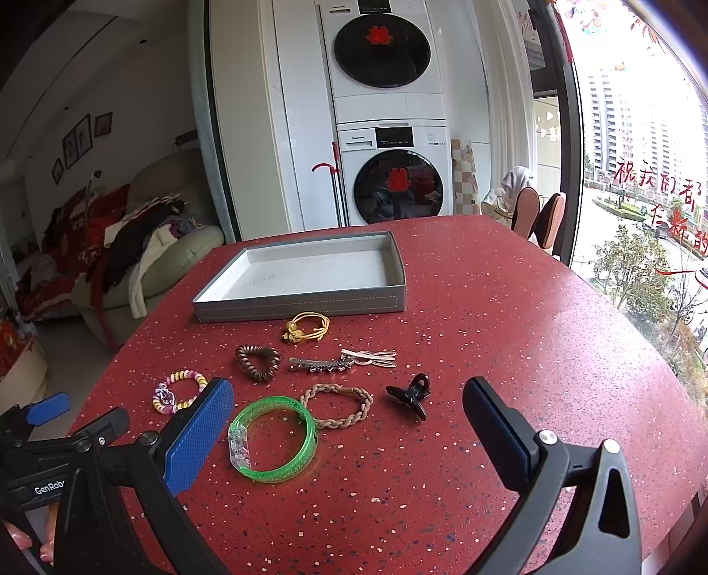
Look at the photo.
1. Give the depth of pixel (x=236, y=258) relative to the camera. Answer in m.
0.469 m
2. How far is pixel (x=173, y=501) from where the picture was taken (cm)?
4.1 cm
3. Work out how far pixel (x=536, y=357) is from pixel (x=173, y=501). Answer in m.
0.297 m
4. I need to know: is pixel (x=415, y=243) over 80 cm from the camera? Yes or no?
no
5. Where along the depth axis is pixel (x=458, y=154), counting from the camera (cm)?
127.7 cm
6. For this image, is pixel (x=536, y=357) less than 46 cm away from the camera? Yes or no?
yes
